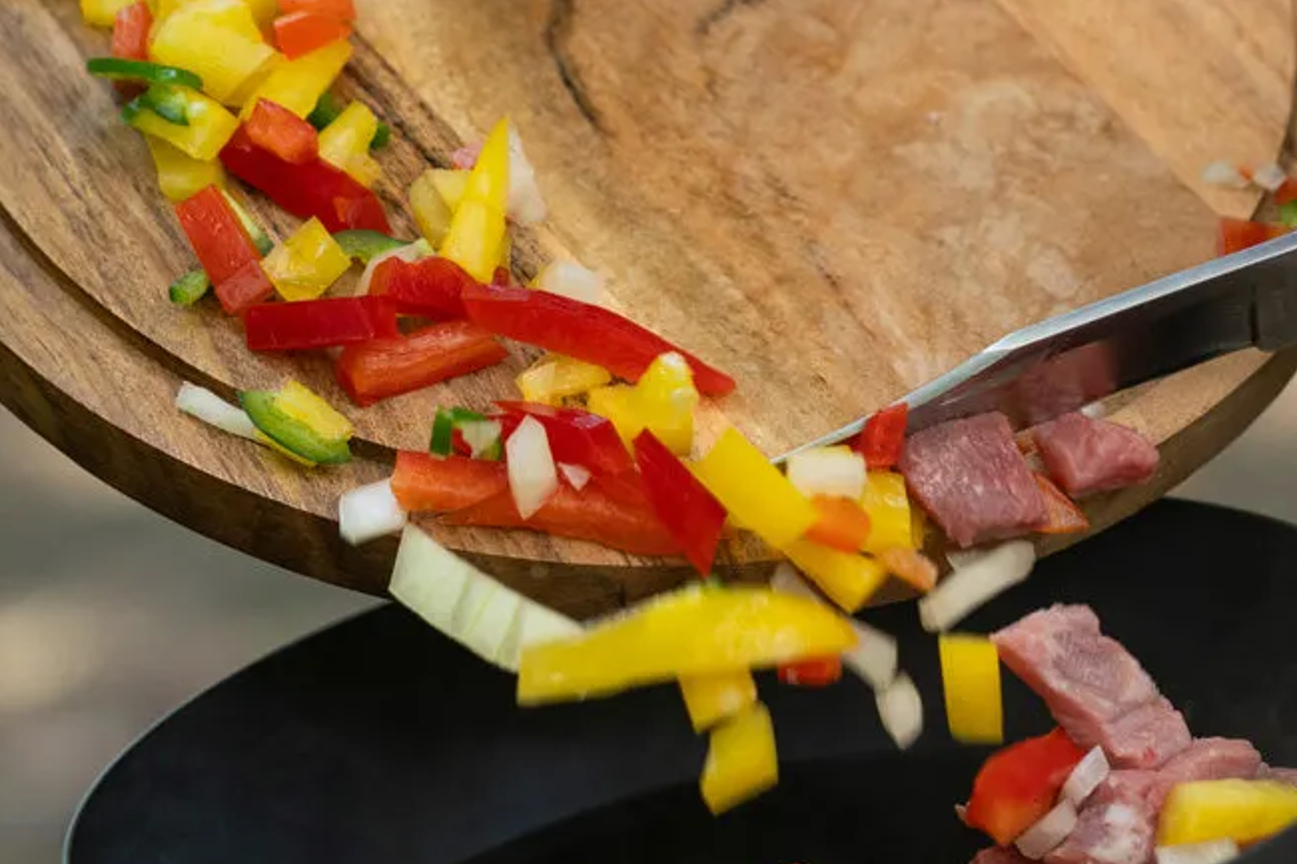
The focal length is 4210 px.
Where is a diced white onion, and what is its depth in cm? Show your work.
Location: (469, 603)
Edge pixels: (394, 559), (567, 639)
Span in the image = √((567 - 394)² + (639 - 559)²) = 191 px
True span ≈ 2.7 cm
Distance from the camera = focal length × true span / span in the image = 4210 × 2.7 / 191 = 59.5 cm
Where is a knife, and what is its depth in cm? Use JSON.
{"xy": [1290, 286], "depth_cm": 62.2}
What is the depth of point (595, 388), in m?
0.624
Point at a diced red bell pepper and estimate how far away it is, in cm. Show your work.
Location: (581, 334)
Edge pixels: (467, 298), (735, 384)
Span in the image = √((735 - 467)² + (384 - 298)²) = 281 px
True span ≈ 4.1 cm
Distance from the camera = focal length × true span / span in the image = 4210 × 4.1 / 281 = 61.4 cm
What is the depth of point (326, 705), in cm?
63.8
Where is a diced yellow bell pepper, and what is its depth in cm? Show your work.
Location: (685, 641)
Edge pixels: (521, 667), (845, 621)
Span in the image = √((845 - 521)² + (667 - 621)²) = 327 px
True span ≈ 4.6 cm
Distance from the camera = focal length × true span / span in the image = 4210 × 4.6 / 327 = 59.2 cm
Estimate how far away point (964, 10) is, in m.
0.691
